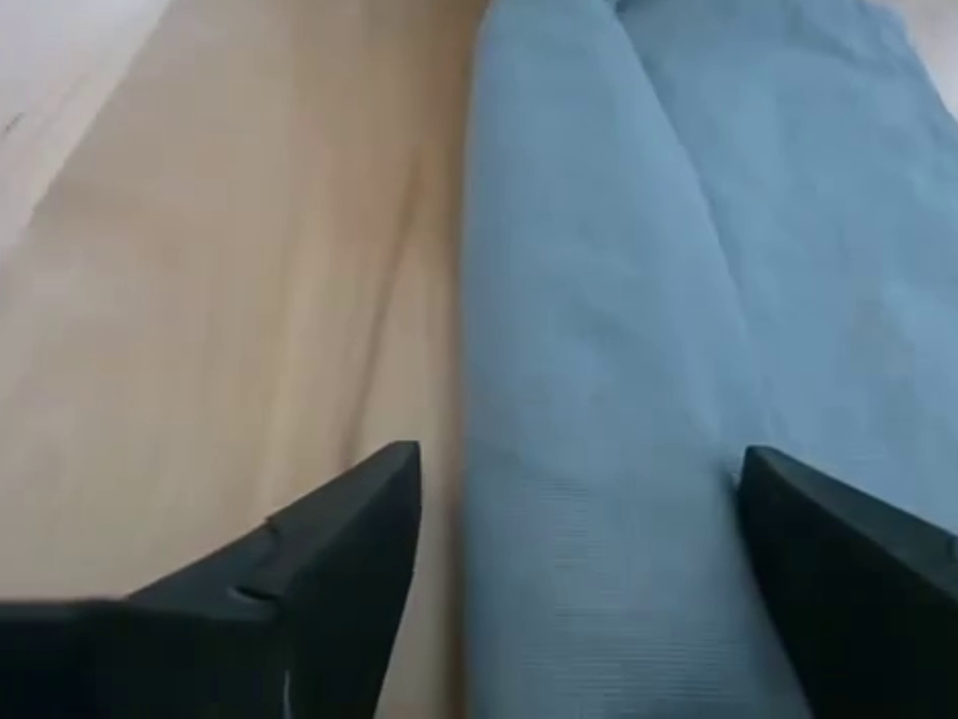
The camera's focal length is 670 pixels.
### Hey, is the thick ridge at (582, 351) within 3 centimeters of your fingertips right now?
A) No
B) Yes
B)

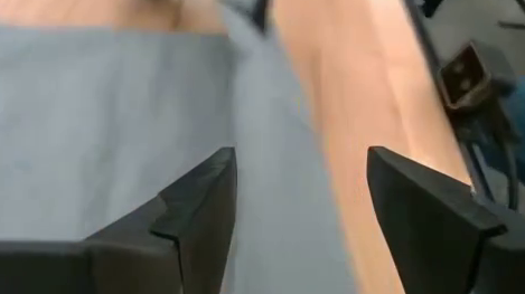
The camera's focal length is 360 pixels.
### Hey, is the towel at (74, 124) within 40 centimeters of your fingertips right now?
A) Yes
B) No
A)

